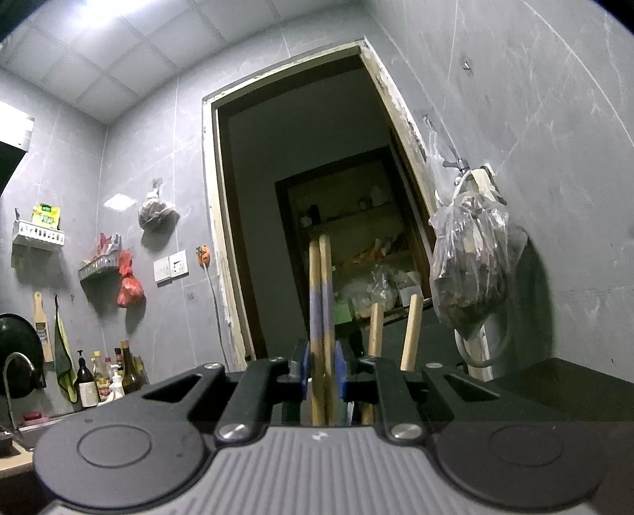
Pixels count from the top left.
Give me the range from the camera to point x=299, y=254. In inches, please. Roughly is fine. 88in
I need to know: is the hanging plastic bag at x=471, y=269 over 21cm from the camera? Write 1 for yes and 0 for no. 1
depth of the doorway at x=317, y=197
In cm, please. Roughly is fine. 228cm
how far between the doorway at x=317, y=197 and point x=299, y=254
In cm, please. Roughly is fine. 47cm
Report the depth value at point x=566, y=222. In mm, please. 357mm
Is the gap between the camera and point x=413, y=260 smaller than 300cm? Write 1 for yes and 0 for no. 1
